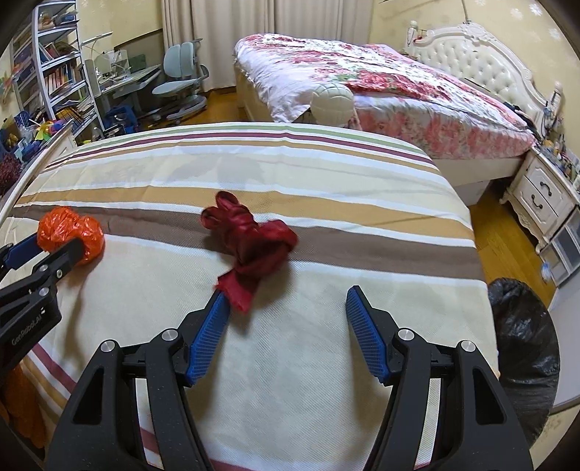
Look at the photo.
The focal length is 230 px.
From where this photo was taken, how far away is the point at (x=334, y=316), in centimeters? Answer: 12cm.
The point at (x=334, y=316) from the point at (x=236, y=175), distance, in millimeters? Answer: It's about 142mm.
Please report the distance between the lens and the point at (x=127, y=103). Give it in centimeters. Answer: The point at (x=127, y=103) sits about 160cm away.
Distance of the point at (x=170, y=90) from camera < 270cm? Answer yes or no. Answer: Yes
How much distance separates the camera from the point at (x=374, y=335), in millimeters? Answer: About 76mm.
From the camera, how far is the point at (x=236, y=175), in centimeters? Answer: The camera is 19cm from the point at (x=236, y=175).
